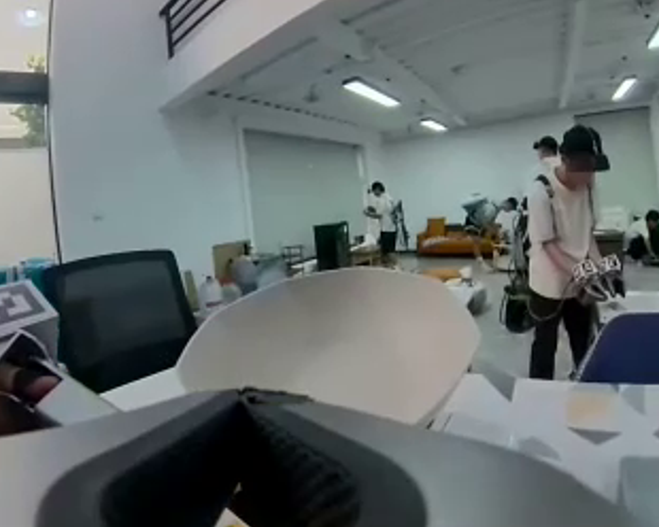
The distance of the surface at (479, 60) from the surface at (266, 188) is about 3.33m.
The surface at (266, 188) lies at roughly 4.52m from the camera.
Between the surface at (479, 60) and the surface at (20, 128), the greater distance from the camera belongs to the surface at (479, 60).
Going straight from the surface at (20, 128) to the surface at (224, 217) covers 2.63m.
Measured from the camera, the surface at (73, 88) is 2.25m away.
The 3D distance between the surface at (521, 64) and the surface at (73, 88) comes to 5.43m.
